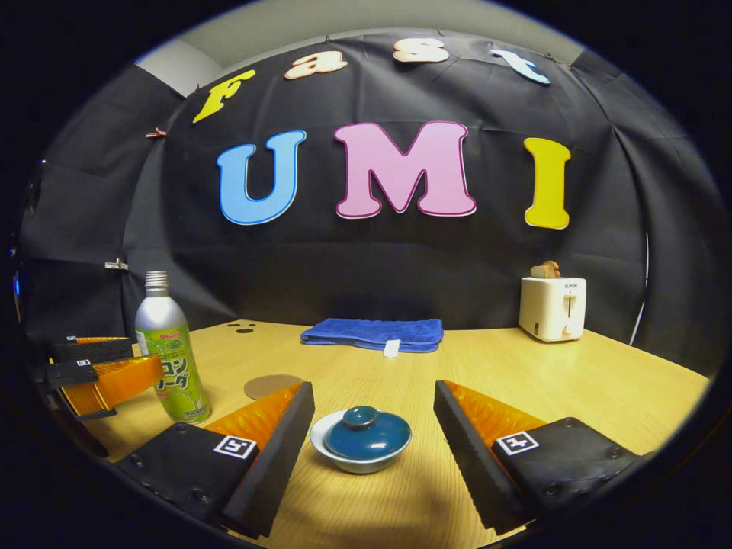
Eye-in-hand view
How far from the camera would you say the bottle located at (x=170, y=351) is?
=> 168 mm.
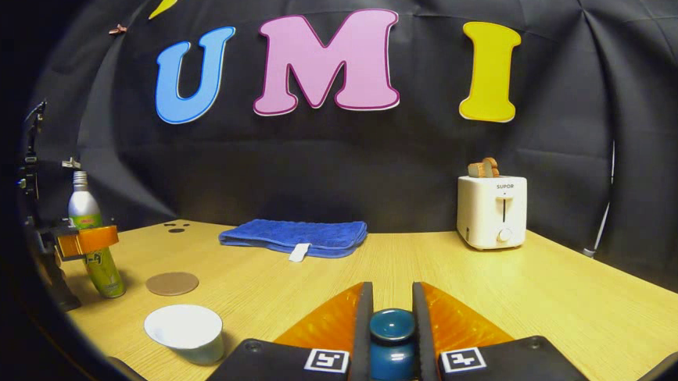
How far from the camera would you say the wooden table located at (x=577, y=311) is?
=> 164 mm.
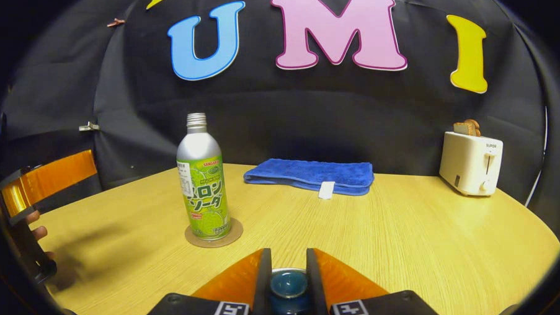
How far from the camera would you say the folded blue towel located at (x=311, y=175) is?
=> 570 mm.
